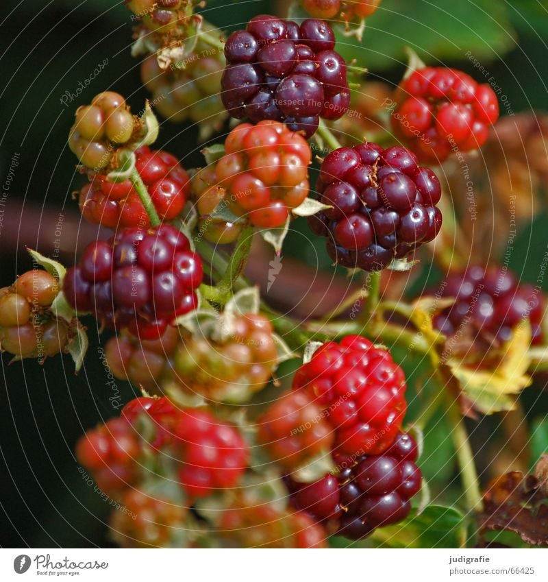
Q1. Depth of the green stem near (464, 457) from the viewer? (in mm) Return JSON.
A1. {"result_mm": 131}

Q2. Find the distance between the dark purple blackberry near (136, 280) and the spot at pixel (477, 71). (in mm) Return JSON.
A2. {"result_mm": 57}

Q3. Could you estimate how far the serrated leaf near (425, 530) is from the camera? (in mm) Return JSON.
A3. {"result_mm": 130}

